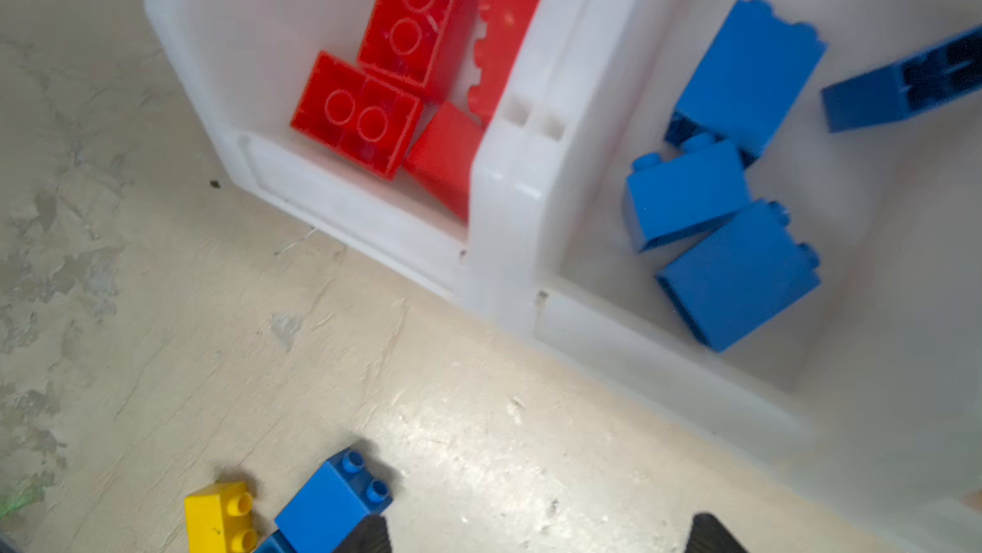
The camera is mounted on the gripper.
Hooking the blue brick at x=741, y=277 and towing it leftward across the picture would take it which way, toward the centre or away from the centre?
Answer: Toward the centre
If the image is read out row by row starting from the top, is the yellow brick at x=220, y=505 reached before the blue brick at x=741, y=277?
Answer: No
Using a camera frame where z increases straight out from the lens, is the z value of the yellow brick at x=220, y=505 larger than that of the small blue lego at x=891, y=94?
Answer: Yes
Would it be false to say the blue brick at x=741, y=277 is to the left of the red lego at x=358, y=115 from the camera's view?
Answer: Yes
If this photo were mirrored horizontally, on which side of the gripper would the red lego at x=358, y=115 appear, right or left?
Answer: Right
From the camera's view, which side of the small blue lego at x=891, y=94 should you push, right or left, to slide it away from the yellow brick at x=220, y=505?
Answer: Left
